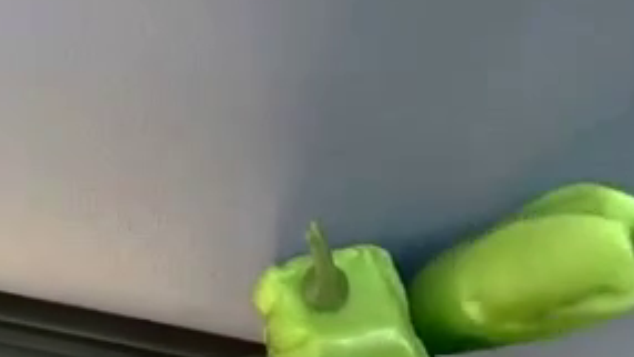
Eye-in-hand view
Q1. How far back from the lens is the green bell pepper at pixel column 340, row 340, in millimetres?
A1. 90 mm

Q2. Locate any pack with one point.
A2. pack not found

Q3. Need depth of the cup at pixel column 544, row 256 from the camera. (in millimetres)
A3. not in frame

